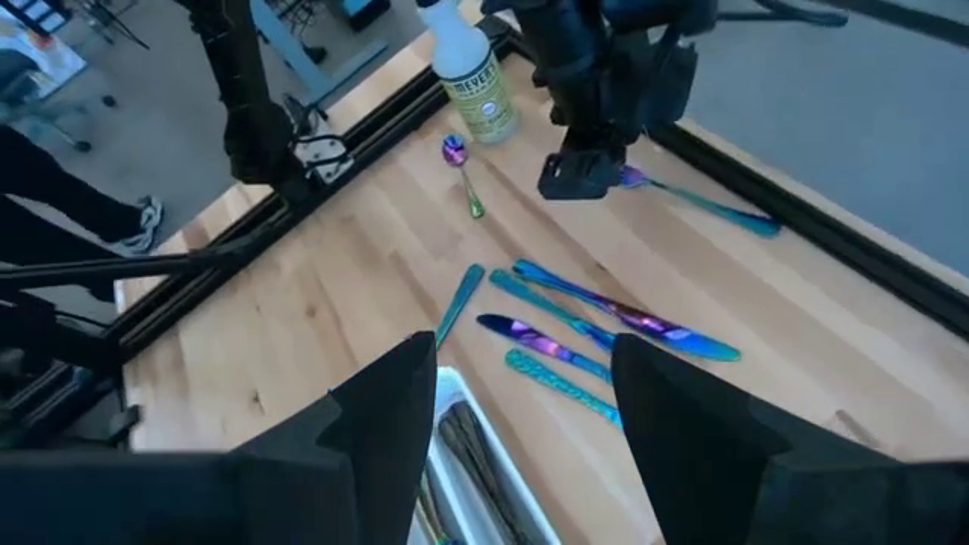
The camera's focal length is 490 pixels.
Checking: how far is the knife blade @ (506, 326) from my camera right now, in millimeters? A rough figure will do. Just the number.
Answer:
498
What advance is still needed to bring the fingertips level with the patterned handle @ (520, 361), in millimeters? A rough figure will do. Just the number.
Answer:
318
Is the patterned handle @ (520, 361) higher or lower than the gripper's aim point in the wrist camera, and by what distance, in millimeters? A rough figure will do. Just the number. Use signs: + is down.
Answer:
193
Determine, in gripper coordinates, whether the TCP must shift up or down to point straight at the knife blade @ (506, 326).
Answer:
down
